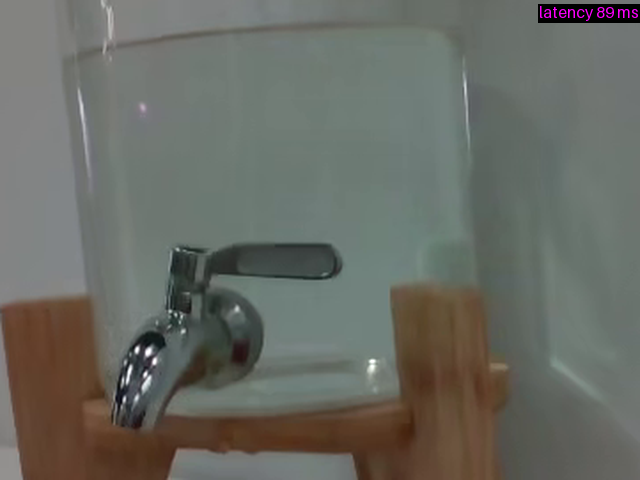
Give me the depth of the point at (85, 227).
approx. 16 inches
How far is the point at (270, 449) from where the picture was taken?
approx. 14 inches
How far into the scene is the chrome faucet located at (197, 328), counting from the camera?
approx. 13 inches
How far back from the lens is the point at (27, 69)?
approx. 30 inches
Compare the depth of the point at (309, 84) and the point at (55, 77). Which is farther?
the point at (55, 77)
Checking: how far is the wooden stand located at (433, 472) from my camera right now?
approx. 14 inches
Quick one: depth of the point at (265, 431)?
approx. 14 inches
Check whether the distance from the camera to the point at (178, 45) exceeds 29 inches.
nope
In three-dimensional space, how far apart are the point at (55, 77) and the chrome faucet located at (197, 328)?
approx. 17 inches
